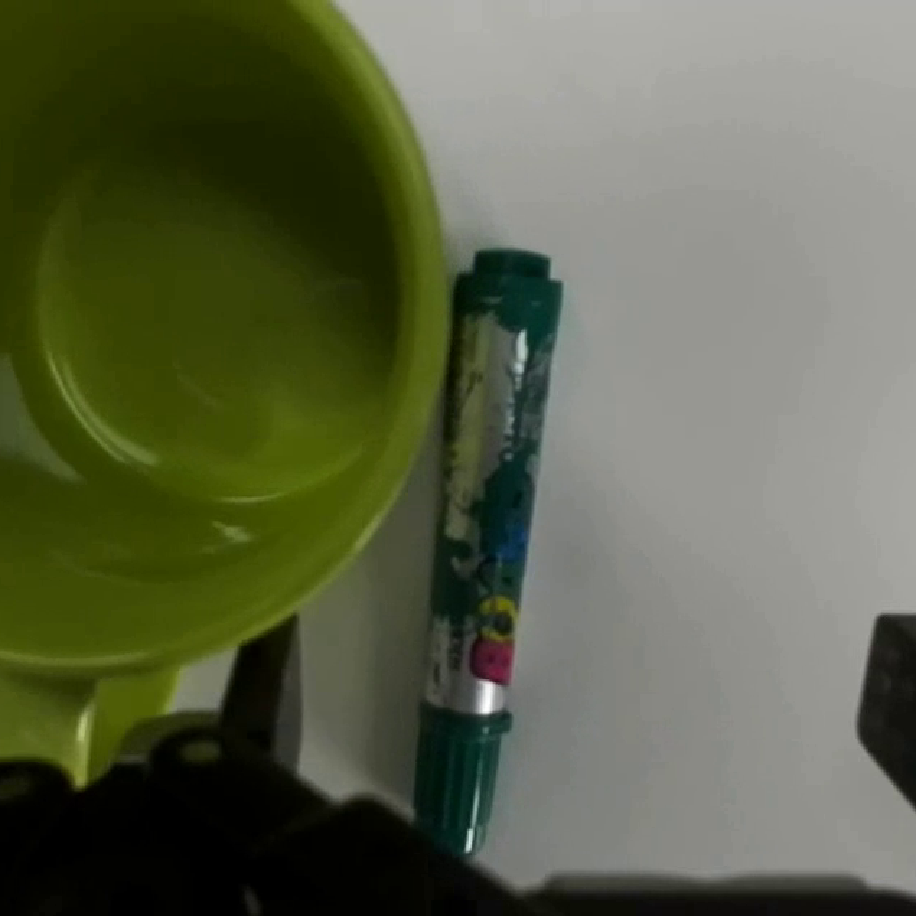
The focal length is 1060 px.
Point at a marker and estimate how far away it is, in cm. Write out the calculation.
Location: (489, 489)
Opposite edges: (433, 547), (527, 555)
Span in the image = √((527 − 433)² + (555 − 547)²) = 94 px
True span ≈ 1.8 cm
Distance = focal length × true span / span in the image = 1060 × 1.8 / 94 = 20.3 cm
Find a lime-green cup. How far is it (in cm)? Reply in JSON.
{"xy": [84, 345], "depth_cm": 20.4}
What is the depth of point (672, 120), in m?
0.20
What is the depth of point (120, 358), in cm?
20.5
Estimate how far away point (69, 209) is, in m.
0.20
